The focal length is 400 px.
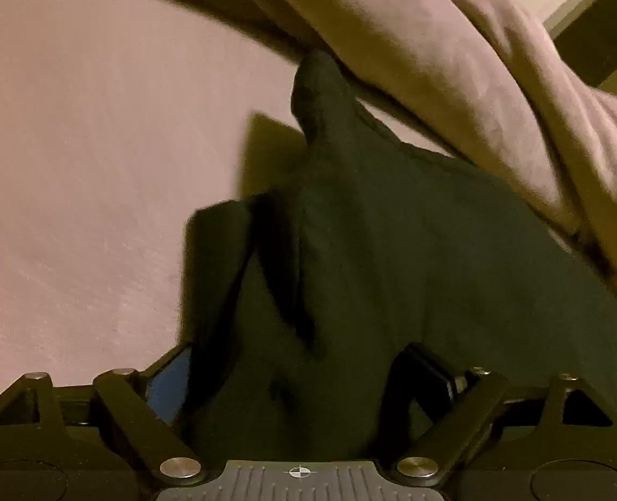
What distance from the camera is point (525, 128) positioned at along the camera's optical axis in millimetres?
378

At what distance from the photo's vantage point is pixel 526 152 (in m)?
0.390

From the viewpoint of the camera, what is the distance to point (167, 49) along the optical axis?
0.814 ft

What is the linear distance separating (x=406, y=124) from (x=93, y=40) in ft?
0.920

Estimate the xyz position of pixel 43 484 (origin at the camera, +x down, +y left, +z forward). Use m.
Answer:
(0.039, 0.043, 0.046)

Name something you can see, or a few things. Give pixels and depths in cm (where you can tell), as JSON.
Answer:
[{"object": "rumpled blanket", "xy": [485, 60], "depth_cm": 34.4}, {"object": "dark garment", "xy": [404, 248]}, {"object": "bed", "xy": [28, 157], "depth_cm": 15.4}]

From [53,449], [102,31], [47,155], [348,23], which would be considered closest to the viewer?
[53,449]

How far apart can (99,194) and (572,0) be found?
6.755 ft

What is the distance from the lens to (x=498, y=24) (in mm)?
348

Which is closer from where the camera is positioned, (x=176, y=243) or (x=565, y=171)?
(x=176, y=243)

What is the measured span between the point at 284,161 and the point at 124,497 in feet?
0.722

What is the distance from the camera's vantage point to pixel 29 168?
15.2 centimetres

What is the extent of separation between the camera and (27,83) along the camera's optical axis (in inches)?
6.80

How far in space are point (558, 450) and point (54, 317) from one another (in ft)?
0.529

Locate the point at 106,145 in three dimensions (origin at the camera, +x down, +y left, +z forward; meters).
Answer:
(-0.054, 0.104, 0.182)

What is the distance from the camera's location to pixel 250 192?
8.57 inches

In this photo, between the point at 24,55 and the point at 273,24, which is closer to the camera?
the point at 24,55

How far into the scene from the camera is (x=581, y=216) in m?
0.459
